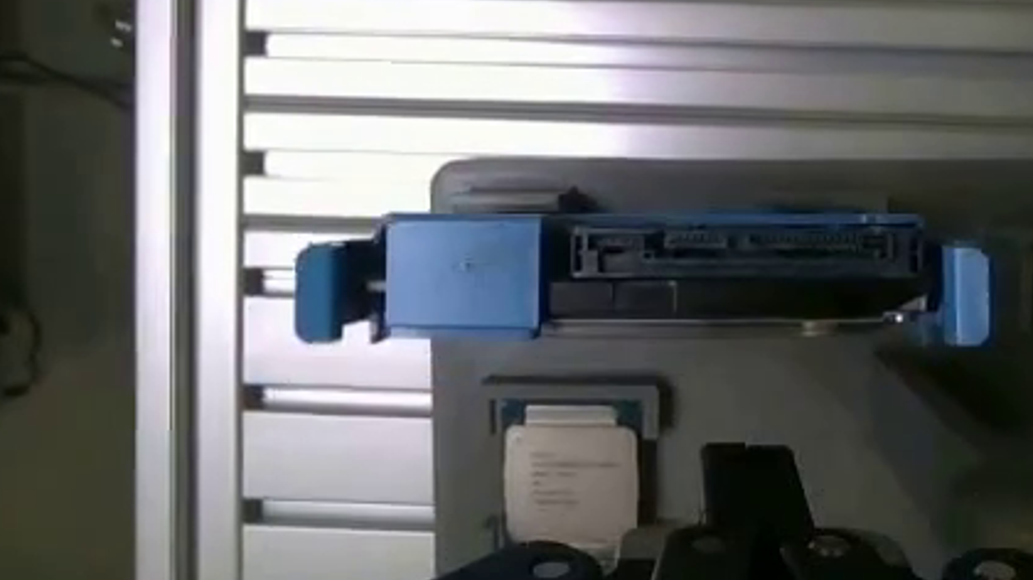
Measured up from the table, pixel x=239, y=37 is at zero centimetres.
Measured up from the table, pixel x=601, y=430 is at two centimetres.
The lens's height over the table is thirty-two centimetres.
